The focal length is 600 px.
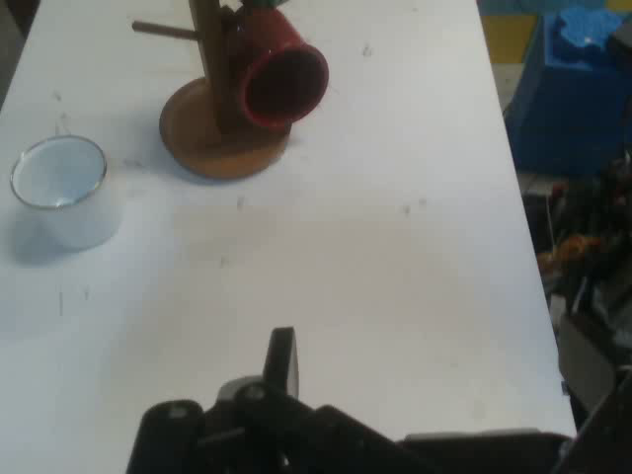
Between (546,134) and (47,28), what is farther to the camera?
(546,134)

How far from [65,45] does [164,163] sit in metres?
0.24

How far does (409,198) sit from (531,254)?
13.8 centimetres

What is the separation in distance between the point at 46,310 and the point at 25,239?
9.0 centimetres

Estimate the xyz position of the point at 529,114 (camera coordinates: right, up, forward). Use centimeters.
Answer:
(43.7, 25.1, 123.6)

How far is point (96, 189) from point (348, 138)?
28.5 centimetres

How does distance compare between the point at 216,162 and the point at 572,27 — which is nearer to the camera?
the point at 216,162

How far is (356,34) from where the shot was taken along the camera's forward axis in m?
0.79

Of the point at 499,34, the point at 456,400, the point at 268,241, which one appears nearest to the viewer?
the point at 456,400

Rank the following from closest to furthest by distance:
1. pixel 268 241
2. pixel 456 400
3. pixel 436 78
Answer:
pixel 456 400
pixel 268 241
pixel 436 78

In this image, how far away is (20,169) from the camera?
1.887 feet

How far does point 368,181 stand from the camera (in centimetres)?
66.3

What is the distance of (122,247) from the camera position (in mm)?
619

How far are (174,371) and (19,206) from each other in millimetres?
261

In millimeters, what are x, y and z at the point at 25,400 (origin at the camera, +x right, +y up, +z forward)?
(-259, -147, 537)

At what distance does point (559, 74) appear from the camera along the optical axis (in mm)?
1146

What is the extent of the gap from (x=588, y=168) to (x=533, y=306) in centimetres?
86.7

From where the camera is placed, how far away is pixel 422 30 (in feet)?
2.59

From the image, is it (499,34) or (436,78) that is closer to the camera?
(436,78)

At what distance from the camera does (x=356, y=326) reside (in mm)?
574

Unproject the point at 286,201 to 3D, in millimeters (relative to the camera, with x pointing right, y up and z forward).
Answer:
(-32, 37, 648)

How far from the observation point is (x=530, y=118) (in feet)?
4.08

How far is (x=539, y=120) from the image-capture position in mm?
1246
